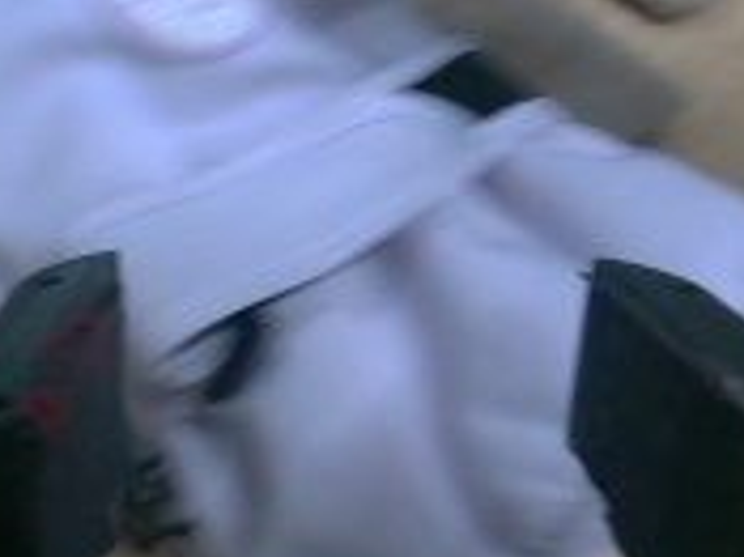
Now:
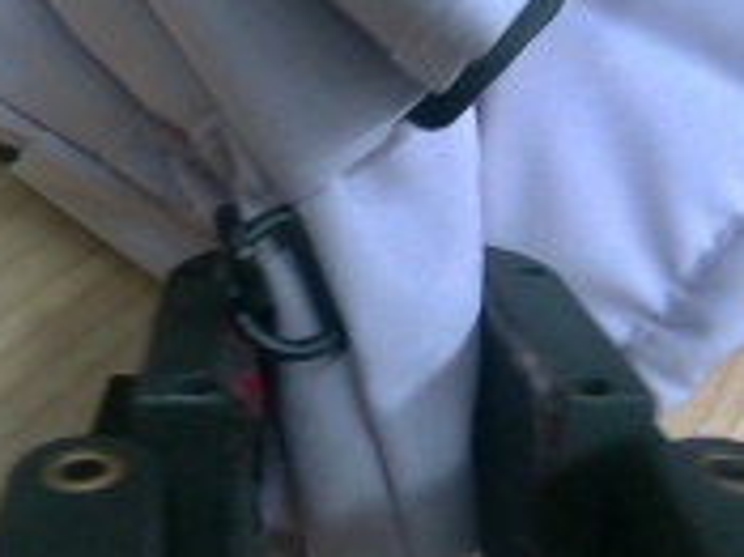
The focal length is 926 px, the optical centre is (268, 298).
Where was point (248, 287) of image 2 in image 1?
moved
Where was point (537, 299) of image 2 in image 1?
on the gripper
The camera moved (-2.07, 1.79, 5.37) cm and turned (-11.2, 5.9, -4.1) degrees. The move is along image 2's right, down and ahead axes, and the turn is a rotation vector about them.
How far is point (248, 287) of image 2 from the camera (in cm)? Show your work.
Same point in image 1: it moved, so can't triangulate
Depth ≈ 8.7 cm
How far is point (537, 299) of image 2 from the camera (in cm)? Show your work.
Same point in image 1: it moves with the camera, so can't triangulate
Depth ≈ 8.8 cm
